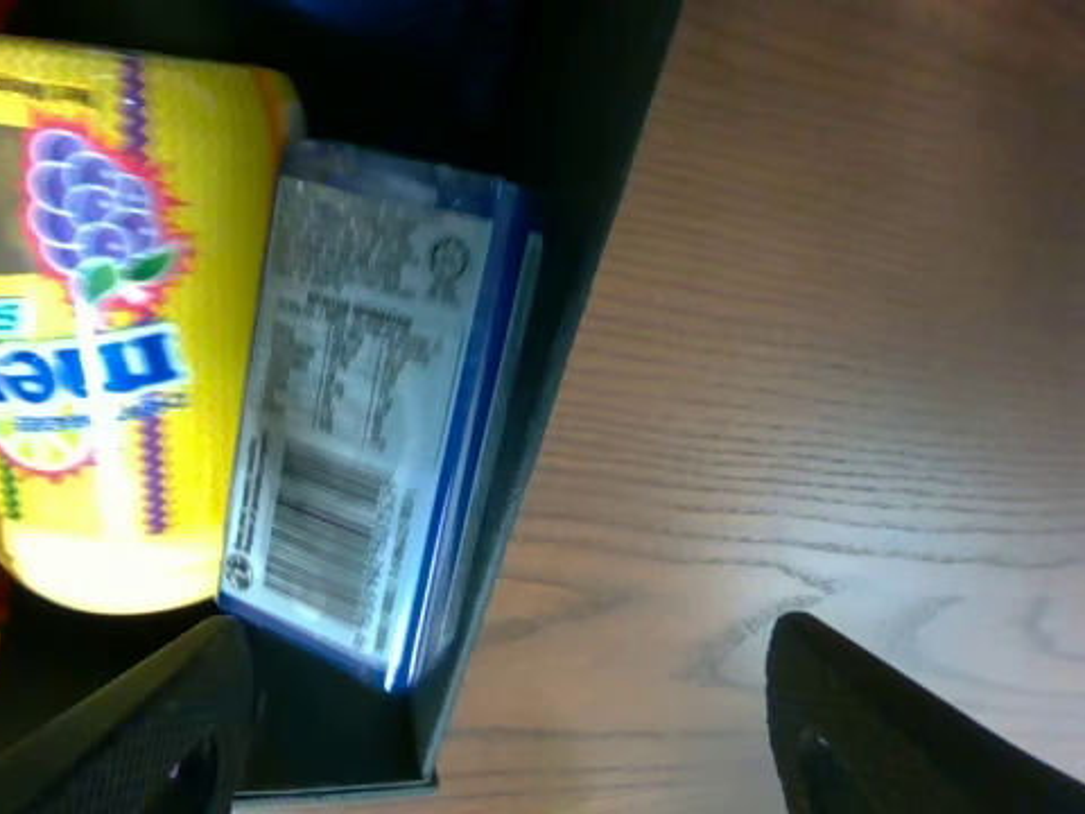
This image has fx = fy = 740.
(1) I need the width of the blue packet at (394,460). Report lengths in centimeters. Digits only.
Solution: 4.0
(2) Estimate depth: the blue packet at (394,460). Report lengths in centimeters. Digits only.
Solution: 10.7
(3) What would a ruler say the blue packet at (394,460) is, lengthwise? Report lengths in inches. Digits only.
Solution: 3.0
